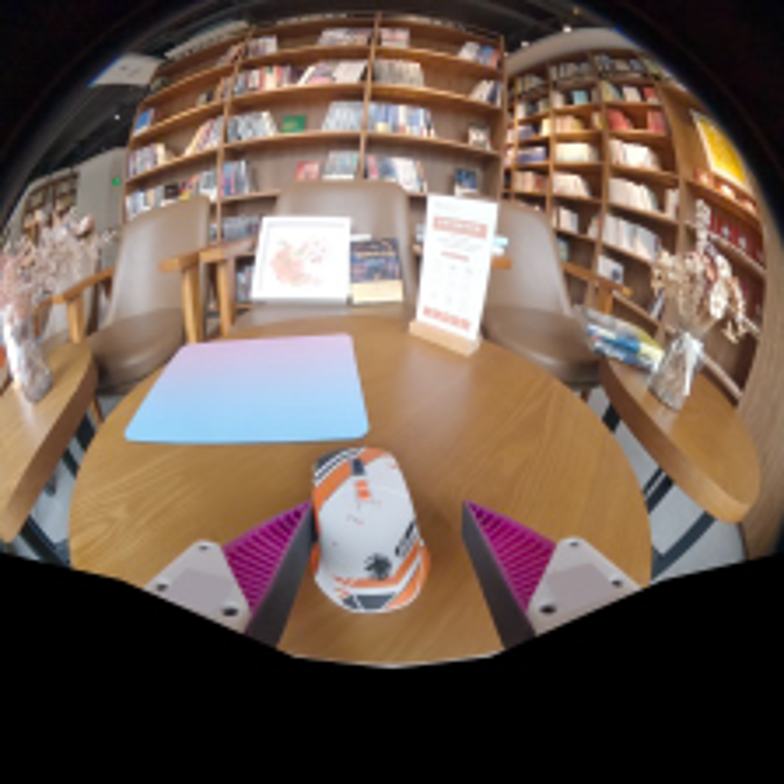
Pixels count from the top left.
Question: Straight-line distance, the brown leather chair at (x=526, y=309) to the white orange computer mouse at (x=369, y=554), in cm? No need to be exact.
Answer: 104 centimeters

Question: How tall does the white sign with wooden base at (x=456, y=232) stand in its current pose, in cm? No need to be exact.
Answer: 20 centimeters

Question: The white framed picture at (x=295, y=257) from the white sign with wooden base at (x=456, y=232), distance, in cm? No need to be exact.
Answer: 62 centimeters

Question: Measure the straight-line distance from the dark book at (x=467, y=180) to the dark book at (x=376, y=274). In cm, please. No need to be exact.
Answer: 139 centimeters

